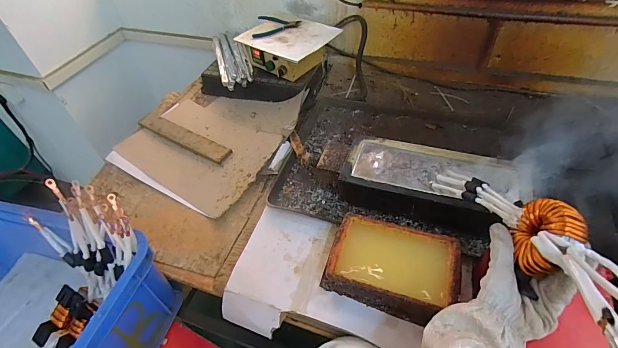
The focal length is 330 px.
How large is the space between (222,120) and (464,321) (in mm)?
805

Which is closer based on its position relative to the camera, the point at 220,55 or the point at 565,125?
the point at 565,125

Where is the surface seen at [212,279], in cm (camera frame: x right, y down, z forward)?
(-18.6, 20.4, 64.6)

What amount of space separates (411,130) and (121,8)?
1.260m

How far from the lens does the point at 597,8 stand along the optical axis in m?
0.784

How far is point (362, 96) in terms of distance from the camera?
98.7cm

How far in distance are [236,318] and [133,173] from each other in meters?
0.492

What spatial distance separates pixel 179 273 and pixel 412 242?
17.64 inches

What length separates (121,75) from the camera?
141.6cm

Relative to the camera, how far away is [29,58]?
3.661 feet

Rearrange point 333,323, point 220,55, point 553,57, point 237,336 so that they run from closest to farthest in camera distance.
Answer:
1. point 333,323
2. point 553,57
3. point 220,55
4. point 237,336

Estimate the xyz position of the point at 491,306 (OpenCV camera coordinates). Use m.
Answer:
(0.216, 0.157, 0.397)

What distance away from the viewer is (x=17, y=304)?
671 mm

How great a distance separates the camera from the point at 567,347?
1.267 feet

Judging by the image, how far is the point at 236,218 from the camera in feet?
2.422

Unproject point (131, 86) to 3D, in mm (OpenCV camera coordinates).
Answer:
(-774, -381, 1457)

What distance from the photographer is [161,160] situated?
2.883 feet

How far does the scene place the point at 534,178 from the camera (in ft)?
1.930

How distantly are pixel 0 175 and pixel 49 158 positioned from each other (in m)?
0.347

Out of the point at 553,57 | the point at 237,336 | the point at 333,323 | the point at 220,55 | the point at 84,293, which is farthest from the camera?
the point at 237,336

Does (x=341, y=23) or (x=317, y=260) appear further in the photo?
(x=341, y=23)

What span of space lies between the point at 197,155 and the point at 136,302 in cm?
42.1

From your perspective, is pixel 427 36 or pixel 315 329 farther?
pixel 427 36
